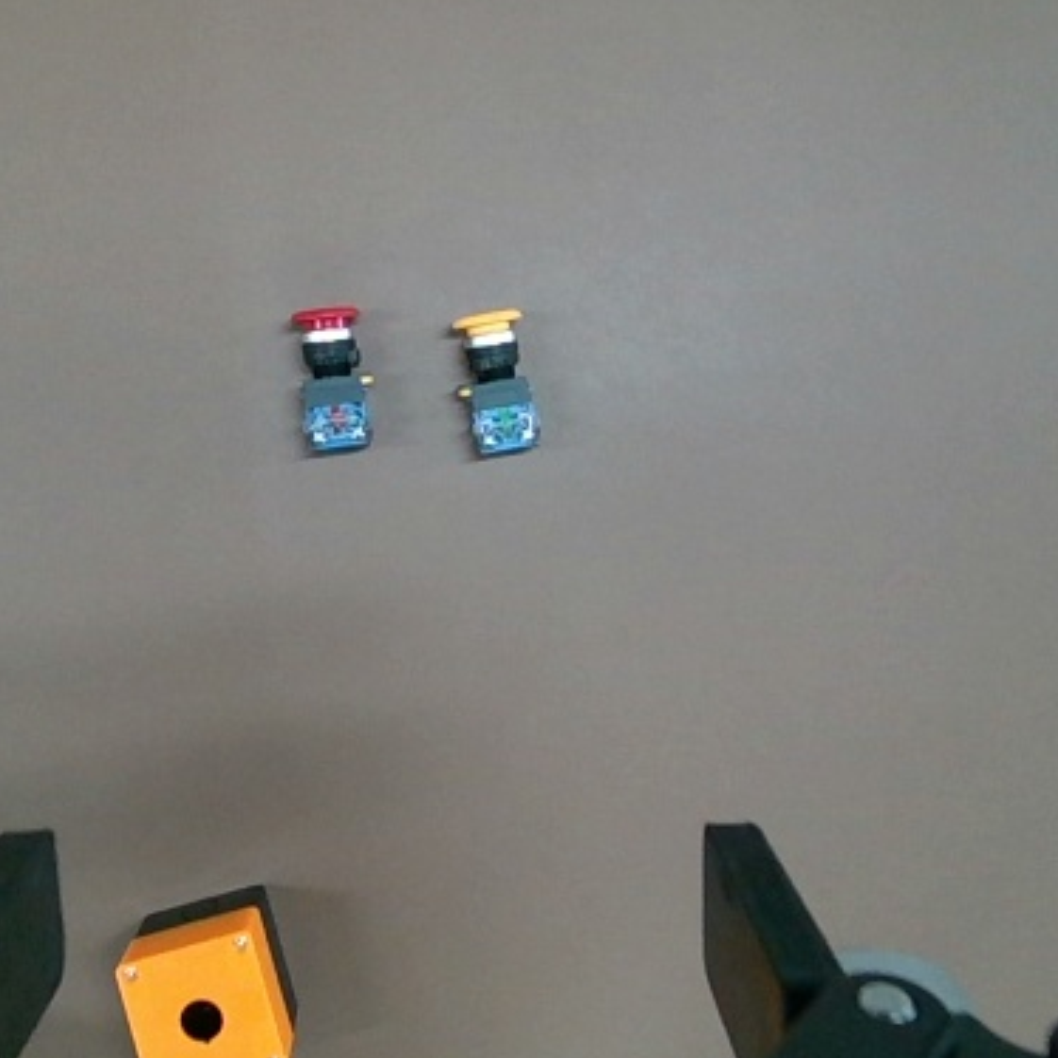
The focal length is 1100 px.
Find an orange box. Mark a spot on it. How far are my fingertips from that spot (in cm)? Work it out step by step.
Where the fingertips would meet: pixel (381, 847), depth ≈ 16.4 cm
Orange box: pixel (205, 980), depth ≈ 55.7 cm
Ahead = object depth - fingertip depth = 55.7 - 16.4 = 39.3 cm
Right of the fingertips ≈ -11.6 cm
Down from the fingertips ≈ 21.2 cm
Total distance = sqrt(ahead^2 + right^2 + down^2) = sqrt(39.3^2 + (-11.6)^2 + 21.2^2) = 46.1 cm
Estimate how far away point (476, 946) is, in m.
0.625
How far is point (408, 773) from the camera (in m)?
0.623
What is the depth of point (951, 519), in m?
0.634
